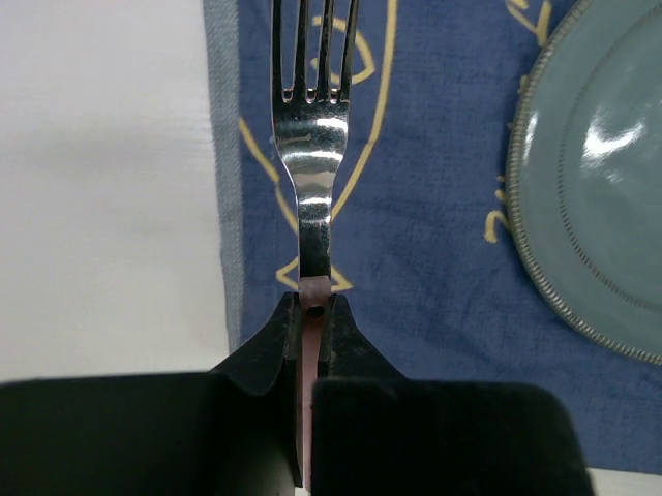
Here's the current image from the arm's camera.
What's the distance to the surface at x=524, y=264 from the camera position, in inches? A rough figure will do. 8
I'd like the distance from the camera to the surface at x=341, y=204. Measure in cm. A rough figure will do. 22
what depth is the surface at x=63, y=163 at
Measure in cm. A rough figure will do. 24
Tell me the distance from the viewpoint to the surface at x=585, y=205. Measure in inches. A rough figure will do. 8
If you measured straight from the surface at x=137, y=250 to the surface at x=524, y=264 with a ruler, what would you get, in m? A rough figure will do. 0.23
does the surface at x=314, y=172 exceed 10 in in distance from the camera no
